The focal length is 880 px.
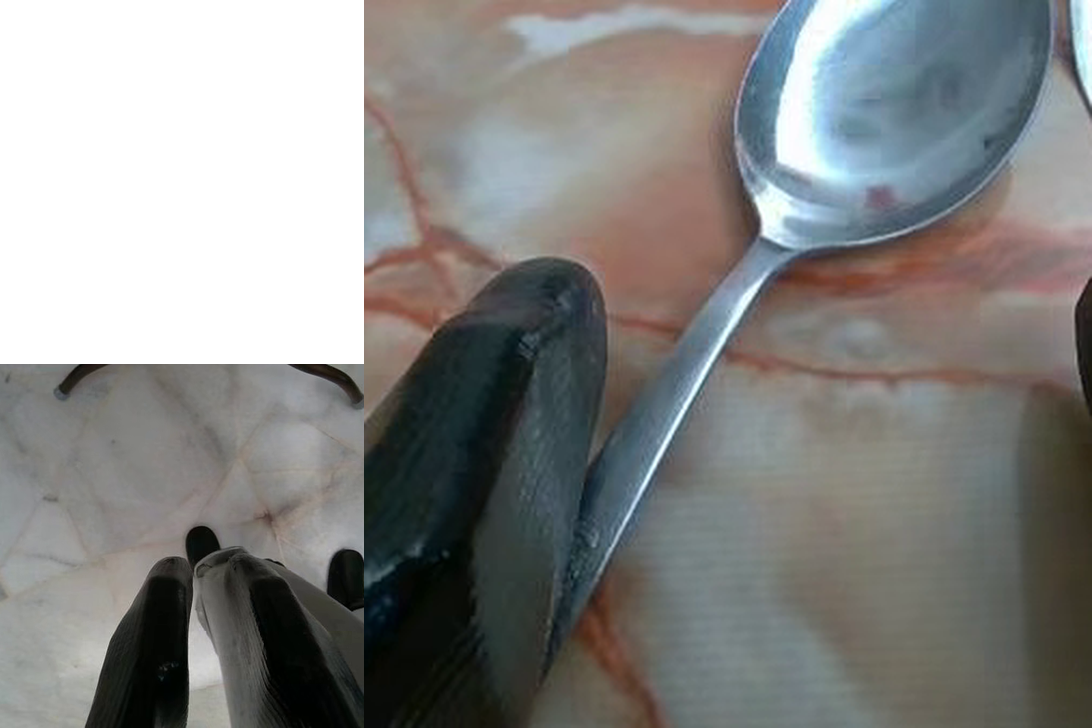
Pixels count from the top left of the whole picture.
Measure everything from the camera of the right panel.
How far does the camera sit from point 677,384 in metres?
0.10

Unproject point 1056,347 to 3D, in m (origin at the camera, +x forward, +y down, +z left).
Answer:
(0.106, -0.002, -0.040)

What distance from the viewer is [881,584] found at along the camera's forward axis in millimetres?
92

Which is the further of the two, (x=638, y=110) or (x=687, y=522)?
(x=638, y=110)

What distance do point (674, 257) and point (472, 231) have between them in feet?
0.10

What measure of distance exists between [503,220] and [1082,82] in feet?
0.28

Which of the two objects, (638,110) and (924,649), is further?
(638,110)

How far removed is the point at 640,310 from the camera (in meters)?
0.11

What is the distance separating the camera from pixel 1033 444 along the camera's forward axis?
3.91 inches

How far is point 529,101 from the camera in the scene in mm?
132

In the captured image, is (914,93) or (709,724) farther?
(914,93)

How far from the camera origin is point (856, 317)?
0.360 feet

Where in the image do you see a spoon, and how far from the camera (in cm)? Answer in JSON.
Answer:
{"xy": [884, 82], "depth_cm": 12.2}

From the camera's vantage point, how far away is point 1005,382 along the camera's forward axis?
103 mm

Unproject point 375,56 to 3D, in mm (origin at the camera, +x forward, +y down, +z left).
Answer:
(139, -51, 58)

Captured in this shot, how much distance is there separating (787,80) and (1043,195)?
40mm

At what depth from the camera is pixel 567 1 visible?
0.477ft
